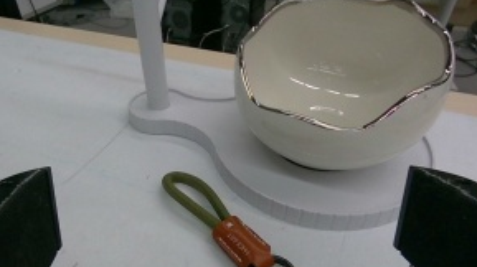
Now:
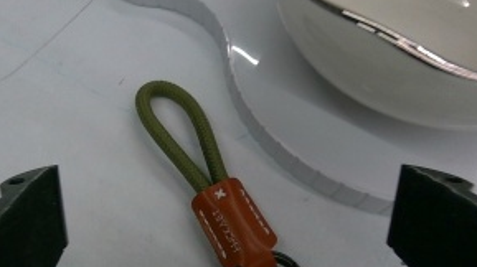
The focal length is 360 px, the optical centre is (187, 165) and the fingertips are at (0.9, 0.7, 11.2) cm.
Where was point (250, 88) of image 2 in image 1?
[236, 168]
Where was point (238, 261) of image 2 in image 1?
[250, 260]
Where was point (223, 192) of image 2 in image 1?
[231, 223]
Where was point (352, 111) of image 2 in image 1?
[301, 173]
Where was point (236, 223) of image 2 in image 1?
[243, 239]
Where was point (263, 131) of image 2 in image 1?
[248, 189]
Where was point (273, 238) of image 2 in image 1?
[268, 247]
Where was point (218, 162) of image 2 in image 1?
[223, 209]
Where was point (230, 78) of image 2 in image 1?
[220, 166]
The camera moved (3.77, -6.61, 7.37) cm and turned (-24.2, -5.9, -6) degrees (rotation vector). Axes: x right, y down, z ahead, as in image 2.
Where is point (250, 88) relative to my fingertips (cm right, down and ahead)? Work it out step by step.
In image 1: (236, 168)
Lens distortion: small
Corrected for the turn = (236, 168) rotated by (24.2, 5.9, 6) degrees = (289, 13)
Parallax in y = 13 - 88 = -75 px
Pixels from centre = 13 - 165 = -152 px
Depth = (focal length * move down - pixels from centre * move ahead) / parallax = (360 * (-6.61) - (-152) * 7.37) / (-75) = (-2379.6 - (-1120.24)) / (-75) = -1259.36 / (-75) = 16.8 cm
Right of the camera = (x - centre x) * depth / focal length = (250 - 187) * 16.8 / 360 = 2.9 cm
Down from the camera = (y - centre y) * depth / focal length = (88 - 165) * 16.8 / 360 = -3.6 cm
From the fingertips = (right, down, depth) - fingertips = (2.9, -3.6, 16.8) - (0.9, 0.7, 11.2) = (2.0, -4.3, 5.6) cm
Between the fingers? no
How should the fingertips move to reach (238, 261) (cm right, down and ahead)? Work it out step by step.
In image 1: (250, 260)
Lens distortion: small
Corrected for the turn = (250, 260) rotated by (24.2, 5.9, 6) degrees = (285, 114)
Parallax in y = 114 - 261 = -147 px
Pixels from centre = 114 - 165 = -51 px
Depth = (focal length * move down - pixels from centre * move ahead) / parallax = (360 * (-6.61) - (-51) * 7.37) / (-147) = (-2379.6 - (-375.87)) / (-147) = -2003.73 / (-147) = 13.6 cm
Right of the camera = (x - centre x) * depth / focal length = (238 - 187) * 13.6 / 360 = 1.9 cm
Down from the camera = (y - centre y) * depth / focal length = (261 - 165) * 13.6 / 360 = 3.6 cm
From the fingertips = (right, down, depth) - fingertips = (1.9, 3.6, 13.6) - (0.9, 0.7, 11.2) = (1.0, 2.9, 2.4) cm
Between the fingers? no
